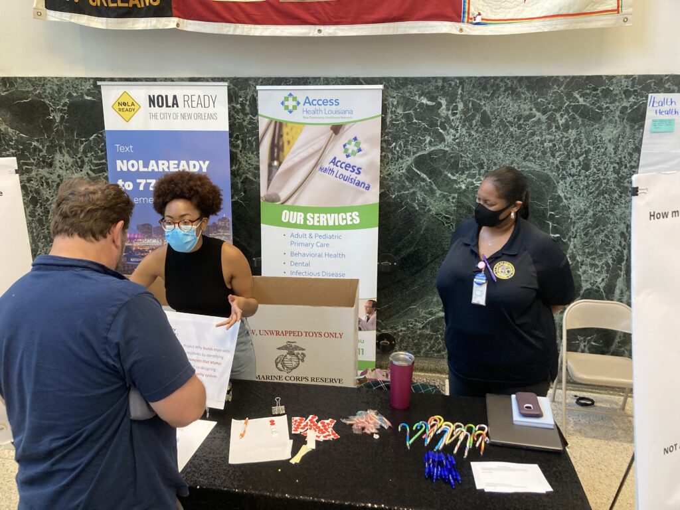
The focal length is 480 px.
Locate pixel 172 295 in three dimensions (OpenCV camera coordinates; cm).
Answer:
(-72, 17, 203)

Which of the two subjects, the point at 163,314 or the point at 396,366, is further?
the point at 396,366

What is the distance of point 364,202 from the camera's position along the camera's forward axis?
321cm

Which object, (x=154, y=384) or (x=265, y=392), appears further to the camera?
(x=265, y=392)

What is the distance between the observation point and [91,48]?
347 cm

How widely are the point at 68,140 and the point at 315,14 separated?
81.2 inches

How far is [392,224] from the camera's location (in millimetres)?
3381

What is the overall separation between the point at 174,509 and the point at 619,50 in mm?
3388

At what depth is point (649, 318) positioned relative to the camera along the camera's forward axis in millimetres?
1154

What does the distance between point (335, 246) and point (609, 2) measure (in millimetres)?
2181

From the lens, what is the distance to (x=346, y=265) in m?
3.28

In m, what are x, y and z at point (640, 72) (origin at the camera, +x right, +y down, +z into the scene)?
(1.88, -1.14, 2.97)

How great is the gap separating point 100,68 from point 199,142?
101 centimetres

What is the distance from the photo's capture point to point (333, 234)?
128 inches

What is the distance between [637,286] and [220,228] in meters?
2.75

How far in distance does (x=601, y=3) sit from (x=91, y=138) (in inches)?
138

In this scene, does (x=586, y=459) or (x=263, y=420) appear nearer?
(x=263, y=420)

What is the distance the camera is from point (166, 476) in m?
1.16

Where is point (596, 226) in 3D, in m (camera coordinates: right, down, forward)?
(1.71, -0.19, 3.17)

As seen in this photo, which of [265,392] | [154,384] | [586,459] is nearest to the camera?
[154,384]

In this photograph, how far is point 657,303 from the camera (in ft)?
3.84

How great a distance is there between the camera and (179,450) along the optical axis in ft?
4.70

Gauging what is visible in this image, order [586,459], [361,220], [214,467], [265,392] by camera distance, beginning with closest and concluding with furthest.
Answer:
[214,467], [265,392], [586,459], [361,220]
